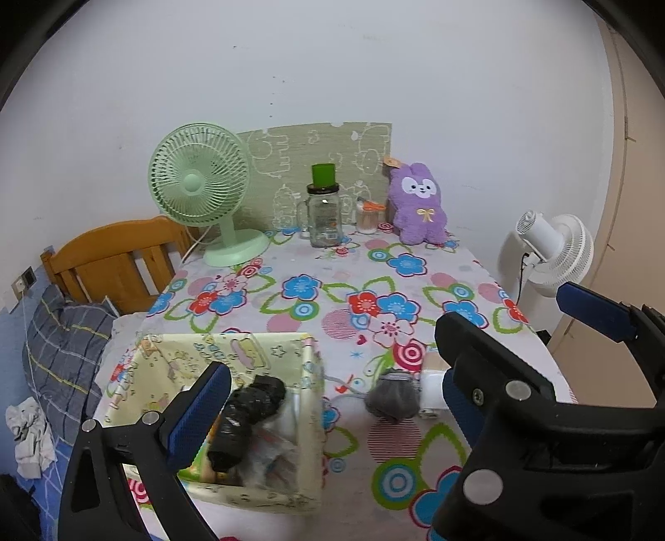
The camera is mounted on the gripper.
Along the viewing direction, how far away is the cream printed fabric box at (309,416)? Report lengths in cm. 16.8cm.
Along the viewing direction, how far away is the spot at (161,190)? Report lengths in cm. 39.1cm.
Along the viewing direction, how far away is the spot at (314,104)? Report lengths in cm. 50.6cm.
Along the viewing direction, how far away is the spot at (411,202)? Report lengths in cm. 55.7cm.
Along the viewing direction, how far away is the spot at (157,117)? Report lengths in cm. 45.3cm.
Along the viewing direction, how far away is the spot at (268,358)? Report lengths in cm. 24.3cm.
